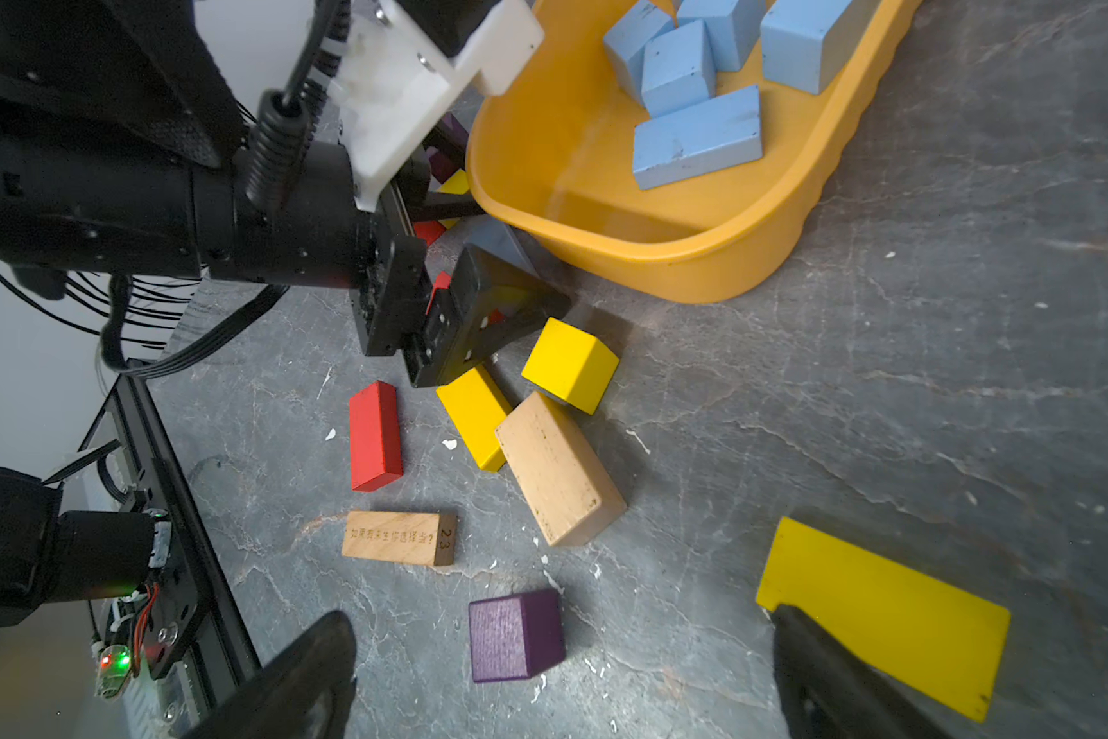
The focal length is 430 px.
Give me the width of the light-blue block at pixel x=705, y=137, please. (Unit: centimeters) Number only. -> 3.3
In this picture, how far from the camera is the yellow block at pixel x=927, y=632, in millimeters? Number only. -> 127
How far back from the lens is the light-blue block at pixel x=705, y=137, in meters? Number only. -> 0.207
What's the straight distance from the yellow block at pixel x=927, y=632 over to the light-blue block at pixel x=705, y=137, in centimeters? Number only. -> 20.0
